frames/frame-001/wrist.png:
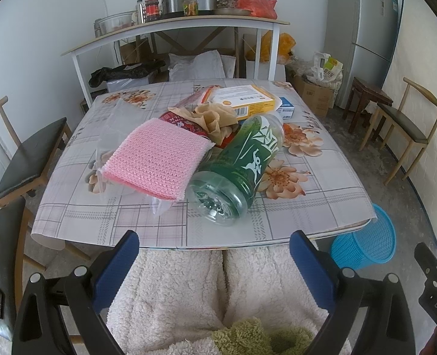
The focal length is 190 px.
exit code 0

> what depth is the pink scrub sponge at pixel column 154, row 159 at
The camera is 6.4 in from the pink scrub sponge at pixel column 154, row 159.
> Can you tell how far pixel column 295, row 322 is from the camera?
Maybe 5.9 in.
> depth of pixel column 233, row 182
Close to 6.8 in.
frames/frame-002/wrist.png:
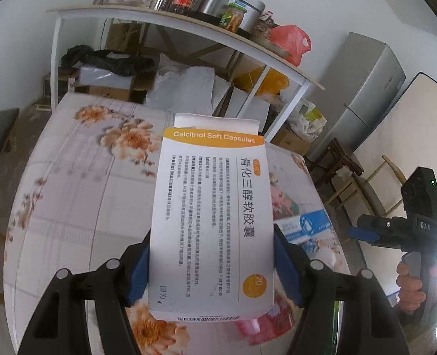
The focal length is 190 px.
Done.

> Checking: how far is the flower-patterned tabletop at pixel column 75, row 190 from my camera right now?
Depth: 7.9 in.
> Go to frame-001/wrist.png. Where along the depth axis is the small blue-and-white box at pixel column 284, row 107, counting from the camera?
Depth: 14.2 in.
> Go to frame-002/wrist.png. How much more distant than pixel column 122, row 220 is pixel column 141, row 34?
Pixel column 141, row 34 is farther by 39.0 in.
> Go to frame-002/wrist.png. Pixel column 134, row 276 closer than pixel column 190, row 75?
yes
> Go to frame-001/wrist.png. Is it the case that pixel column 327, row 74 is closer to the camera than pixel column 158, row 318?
no
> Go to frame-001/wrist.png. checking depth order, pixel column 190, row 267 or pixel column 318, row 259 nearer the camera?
Pretty sure it's pixel column 318, row 259.
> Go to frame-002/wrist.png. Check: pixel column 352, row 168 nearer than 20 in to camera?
no
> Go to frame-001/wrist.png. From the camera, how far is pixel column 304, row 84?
Somewhere near 49.0 in.
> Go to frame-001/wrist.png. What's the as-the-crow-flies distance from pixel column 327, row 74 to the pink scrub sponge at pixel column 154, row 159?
My estimate is 73.5 in.
